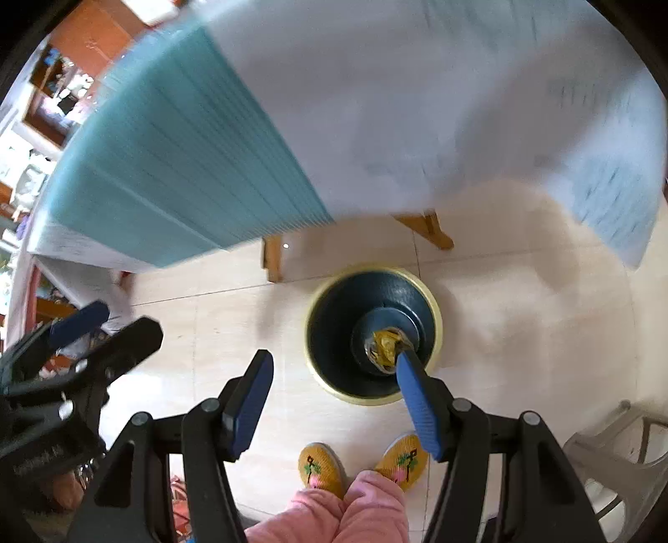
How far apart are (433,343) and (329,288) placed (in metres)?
0.202

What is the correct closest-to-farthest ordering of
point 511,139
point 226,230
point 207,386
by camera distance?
point 511,139
point 226,230
point 207,386

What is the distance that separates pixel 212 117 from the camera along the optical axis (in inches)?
3.48

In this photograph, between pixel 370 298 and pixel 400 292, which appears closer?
pixel 400 292

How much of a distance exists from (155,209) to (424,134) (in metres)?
0.181

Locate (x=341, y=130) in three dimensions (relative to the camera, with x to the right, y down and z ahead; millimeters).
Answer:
(3, -75, 105)

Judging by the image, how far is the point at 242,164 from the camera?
123 mm

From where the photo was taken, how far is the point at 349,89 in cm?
8.2

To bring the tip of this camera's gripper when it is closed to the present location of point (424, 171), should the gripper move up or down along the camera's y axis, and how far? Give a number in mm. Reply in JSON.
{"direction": "up", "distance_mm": 105}

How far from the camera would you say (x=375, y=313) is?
642mm

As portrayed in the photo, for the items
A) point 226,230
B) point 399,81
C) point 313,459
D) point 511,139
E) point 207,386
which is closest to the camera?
point 399,81

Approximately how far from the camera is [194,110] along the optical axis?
0.081m

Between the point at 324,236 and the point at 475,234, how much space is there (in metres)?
0.437

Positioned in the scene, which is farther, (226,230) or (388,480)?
(388,480)

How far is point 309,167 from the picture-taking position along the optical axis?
131mm

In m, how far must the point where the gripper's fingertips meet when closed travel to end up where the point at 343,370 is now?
0.407

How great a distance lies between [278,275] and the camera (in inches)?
27.41

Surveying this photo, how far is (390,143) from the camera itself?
0.113m

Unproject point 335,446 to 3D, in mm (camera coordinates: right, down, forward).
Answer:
(0, 426, 595)

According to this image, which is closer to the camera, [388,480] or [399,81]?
[399,81]

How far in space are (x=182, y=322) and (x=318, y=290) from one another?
2.316 feet

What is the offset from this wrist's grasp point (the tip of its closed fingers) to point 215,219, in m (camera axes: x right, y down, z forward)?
(-0.091, -0.088, 0.044)

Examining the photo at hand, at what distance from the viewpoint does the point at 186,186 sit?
13.2 centimetres

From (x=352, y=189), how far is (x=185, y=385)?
94.5 centimetres

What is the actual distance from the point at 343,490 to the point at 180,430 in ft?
2.102

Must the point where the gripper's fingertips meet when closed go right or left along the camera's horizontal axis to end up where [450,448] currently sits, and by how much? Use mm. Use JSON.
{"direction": "right", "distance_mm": 33}

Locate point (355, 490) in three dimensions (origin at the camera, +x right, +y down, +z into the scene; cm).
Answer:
(4.7, 45.9, 44.4)
